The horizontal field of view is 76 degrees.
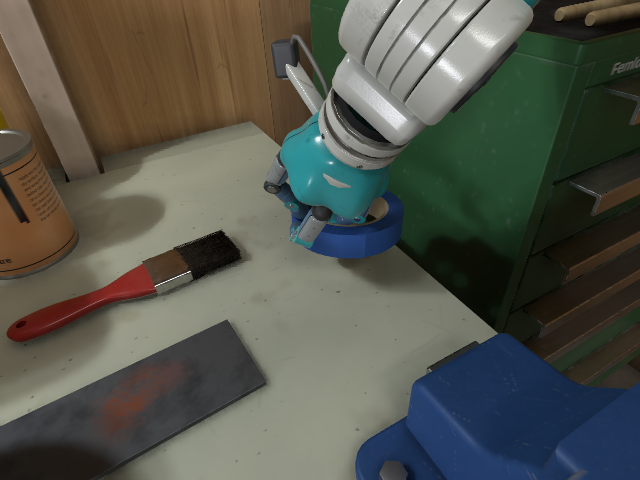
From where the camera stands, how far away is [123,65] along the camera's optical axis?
0.639 metres

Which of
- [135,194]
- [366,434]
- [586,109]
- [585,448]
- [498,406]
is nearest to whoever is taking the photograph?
[585,448]

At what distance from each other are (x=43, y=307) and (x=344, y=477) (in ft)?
1.109

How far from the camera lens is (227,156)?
66.9 centimetres

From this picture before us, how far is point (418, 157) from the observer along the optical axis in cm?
53.9

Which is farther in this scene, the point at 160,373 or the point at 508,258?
the point at 508,258

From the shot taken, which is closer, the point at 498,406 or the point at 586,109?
the point at 498,406

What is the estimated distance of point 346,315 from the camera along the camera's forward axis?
1.270 ft

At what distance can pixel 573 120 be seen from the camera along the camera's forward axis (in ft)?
1.192

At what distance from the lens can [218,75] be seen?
2.347 feet

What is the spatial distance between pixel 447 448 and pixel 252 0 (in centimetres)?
70.3

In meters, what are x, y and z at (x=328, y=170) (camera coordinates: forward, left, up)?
(0.273, -0.006, 0.046)

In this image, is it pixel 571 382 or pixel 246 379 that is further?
pixel 246 379

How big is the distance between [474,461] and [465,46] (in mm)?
204

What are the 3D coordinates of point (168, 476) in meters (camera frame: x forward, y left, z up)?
(0.280, 0.103, -0.161)

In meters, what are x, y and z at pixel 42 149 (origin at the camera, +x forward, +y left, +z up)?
(0.645, 0.434, 0.142)

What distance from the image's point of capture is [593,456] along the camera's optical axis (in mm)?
159

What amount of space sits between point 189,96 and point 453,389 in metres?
0.650

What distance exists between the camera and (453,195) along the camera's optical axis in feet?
1.652

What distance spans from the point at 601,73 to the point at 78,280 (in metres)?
0.539

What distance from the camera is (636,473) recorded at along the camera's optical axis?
15.4 centimetres

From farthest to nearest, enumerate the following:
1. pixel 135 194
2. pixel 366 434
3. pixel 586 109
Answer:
pixel 135 194, pixel 586 109, pixel 366 434

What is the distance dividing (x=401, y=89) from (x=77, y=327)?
366 millimetres
